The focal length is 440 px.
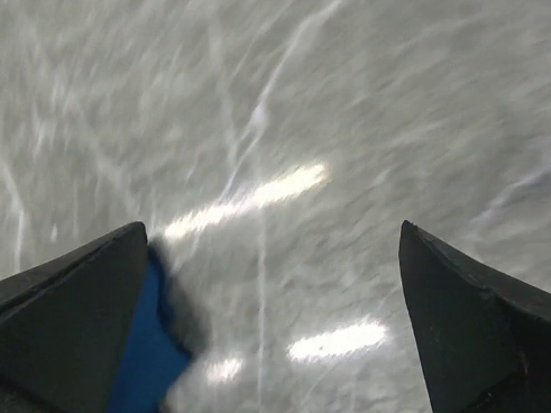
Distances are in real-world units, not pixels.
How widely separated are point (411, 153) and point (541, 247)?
10.2cm

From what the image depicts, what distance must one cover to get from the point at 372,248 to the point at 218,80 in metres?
0.175

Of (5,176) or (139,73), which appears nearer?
(139,73)

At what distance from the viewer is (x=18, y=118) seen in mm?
420

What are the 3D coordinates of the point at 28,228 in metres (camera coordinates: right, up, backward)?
(-0.238, -0.021, -0.430)

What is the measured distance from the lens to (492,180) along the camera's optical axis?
0.936ft

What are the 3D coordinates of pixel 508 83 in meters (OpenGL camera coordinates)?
(0.151, 0.079, -0.275)

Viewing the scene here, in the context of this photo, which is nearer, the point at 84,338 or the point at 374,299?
the point at 84,338

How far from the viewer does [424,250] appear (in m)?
0.120

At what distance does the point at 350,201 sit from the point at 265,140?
3.13 inches

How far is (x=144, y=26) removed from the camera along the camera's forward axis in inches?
14.29

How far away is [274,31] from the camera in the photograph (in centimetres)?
32.5

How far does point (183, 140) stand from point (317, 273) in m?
0.151

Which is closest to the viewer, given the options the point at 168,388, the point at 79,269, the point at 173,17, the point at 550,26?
the point at 79,269

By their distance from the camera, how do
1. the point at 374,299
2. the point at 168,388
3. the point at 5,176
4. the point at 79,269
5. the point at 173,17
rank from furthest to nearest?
1. the point at 5,176
2. the point at 168,388
3. the point at 173,17
4. the point at 374,299
5. the point at 79,269

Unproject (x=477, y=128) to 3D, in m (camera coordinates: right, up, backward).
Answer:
(0.133, 0.051, -0.285)

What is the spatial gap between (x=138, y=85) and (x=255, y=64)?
10.8 centimetres

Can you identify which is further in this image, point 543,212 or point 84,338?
point 543,212

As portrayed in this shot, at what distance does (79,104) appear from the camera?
0.394m

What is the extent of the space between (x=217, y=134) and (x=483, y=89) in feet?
0.643

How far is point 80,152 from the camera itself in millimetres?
399

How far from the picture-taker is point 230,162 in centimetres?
34.9

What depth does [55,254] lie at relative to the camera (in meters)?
0.421
